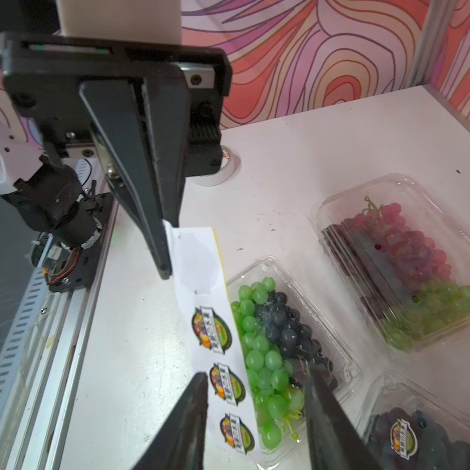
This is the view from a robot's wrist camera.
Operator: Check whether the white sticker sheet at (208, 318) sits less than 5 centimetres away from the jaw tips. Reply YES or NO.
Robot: YES.
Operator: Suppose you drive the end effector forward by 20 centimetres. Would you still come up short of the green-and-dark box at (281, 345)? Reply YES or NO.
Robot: NO.
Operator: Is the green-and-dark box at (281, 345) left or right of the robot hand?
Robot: Right.
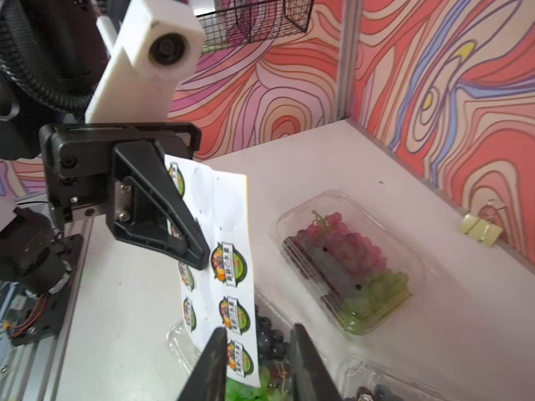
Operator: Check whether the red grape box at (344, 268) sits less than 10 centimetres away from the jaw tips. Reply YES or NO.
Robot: NO.
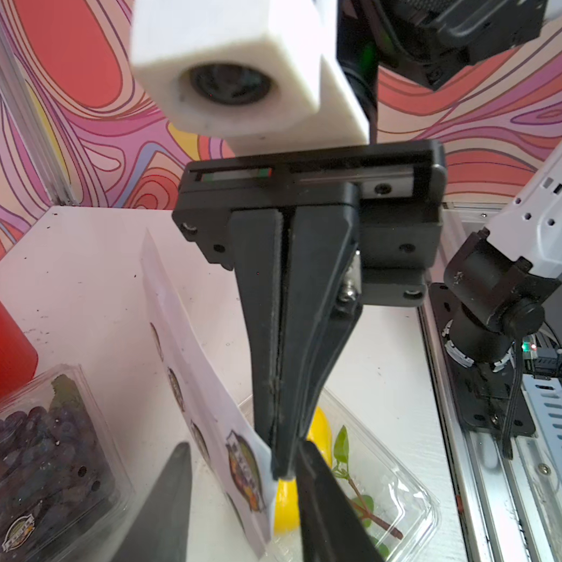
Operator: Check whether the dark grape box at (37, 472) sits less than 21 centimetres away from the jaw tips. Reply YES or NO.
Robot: NO.
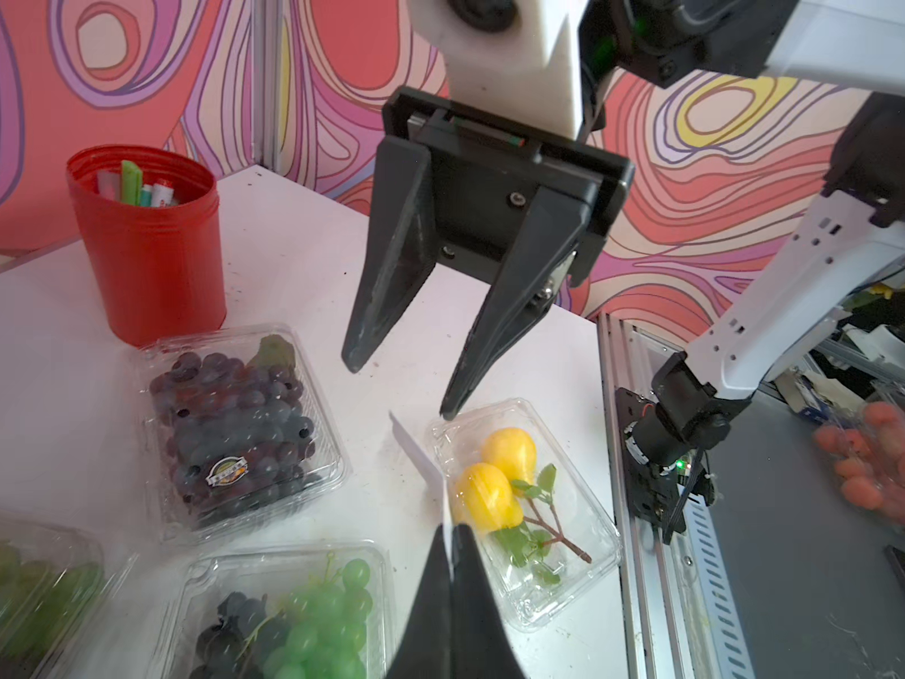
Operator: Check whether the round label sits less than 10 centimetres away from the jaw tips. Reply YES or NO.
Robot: NO.
